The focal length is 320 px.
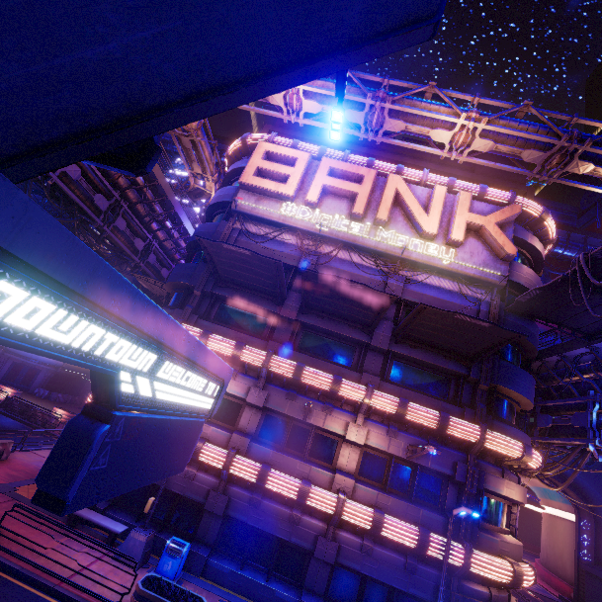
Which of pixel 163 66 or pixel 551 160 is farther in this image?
pixel 551 160

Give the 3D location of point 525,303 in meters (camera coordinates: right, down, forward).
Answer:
(10.94, 0.14, 15.61)

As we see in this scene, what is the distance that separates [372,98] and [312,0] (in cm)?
1774

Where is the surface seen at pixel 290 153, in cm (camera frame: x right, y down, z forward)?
(-68, -885, 1901)

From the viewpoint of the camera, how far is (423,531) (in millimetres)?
12702

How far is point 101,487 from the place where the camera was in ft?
8.69

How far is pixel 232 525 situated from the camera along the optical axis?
14104 mm

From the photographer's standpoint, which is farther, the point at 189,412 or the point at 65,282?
the point at 189,412

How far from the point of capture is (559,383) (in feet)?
59.2

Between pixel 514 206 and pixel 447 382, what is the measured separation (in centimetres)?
1028

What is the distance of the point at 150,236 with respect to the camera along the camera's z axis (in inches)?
1012

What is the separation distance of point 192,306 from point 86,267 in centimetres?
1589

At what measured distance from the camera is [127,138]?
2.65m

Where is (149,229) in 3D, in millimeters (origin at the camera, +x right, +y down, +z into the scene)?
(-12573, -5904, 26055)

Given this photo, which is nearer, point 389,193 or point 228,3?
point 228,3

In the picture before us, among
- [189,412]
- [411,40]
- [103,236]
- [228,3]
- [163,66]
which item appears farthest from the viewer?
[103,236]

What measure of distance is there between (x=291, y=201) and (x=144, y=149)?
604 inches

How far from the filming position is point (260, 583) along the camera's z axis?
1277cm

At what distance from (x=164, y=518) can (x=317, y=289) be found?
12168mm

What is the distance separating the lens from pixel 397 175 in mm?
18317

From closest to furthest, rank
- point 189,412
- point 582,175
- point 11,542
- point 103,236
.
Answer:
1. point 189,412
2. point 11,542
3. point 103,236
4. point 582,175

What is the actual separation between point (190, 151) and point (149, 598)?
27.6 metres

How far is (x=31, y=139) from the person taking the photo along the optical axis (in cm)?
240
